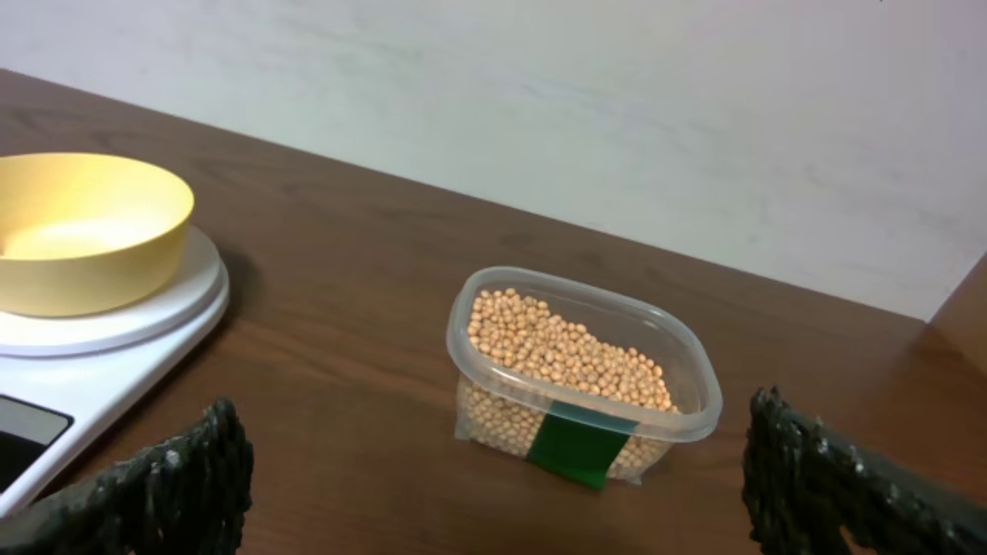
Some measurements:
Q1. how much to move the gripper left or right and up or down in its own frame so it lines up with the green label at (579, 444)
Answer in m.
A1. right by 0.049 m, down by 0.129 m

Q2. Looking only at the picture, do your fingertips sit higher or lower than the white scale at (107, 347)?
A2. lower

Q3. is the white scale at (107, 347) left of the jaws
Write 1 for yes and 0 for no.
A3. 1

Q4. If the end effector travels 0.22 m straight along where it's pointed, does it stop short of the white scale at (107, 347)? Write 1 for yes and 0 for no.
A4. 0

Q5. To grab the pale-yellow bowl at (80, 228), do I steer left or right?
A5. left

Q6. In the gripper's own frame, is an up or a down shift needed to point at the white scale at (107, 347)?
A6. down

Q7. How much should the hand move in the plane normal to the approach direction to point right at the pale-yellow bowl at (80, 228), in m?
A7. left by 0.254 m, down by 0.030 m

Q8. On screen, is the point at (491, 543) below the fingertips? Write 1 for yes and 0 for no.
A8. 1

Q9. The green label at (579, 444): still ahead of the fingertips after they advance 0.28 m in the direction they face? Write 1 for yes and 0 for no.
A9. 0

